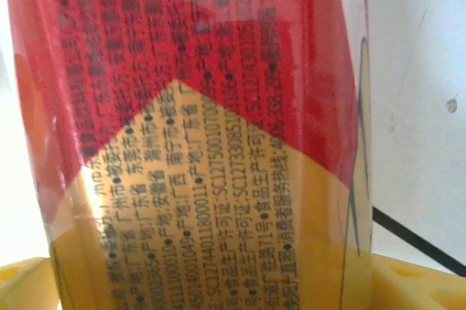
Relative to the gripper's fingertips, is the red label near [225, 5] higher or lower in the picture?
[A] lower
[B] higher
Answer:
[B] higher
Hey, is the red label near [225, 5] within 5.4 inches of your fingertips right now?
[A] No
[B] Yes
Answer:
[B] Yes
